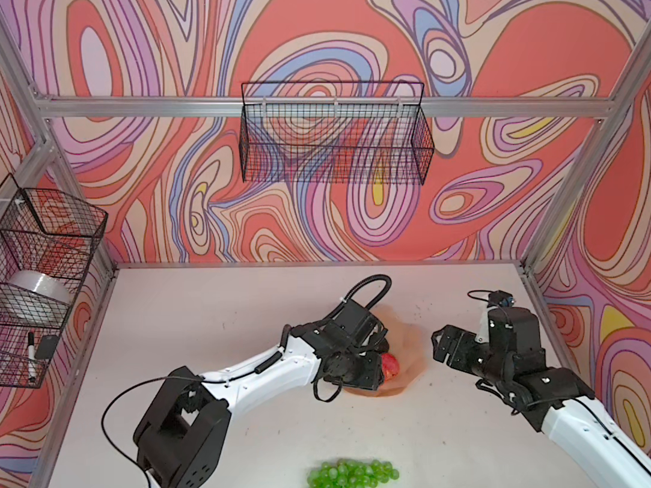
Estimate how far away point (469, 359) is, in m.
0.732
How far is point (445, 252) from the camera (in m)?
1.269
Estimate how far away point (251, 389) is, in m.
0.541
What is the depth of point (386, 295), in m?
0.784
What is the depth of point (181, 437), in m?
0.514
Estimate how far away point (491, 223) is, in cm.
119.8
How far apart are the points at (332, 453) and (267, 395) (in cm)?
38.2
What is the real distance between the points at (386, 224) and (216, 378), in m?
0.803
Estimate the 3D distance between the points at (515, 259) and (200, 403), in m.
1.098
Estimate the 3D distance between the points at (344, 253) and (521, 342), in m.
0.710
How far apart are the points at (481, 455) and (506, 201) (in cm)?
64.7
